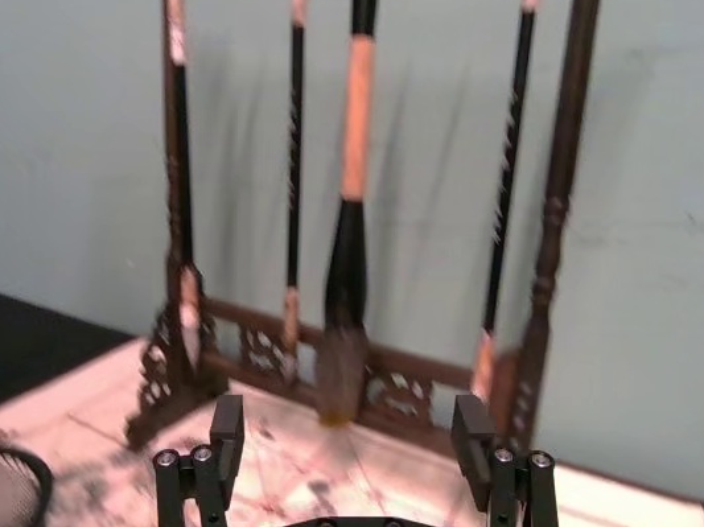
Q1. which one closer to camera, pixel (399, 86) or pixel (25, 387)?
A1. pixel (399, 86)

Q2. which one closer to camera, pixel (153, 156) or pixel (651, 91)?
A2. pixel (651, 91)

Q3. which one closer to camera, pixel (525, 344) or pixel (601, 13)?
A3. pixel (525, 344)

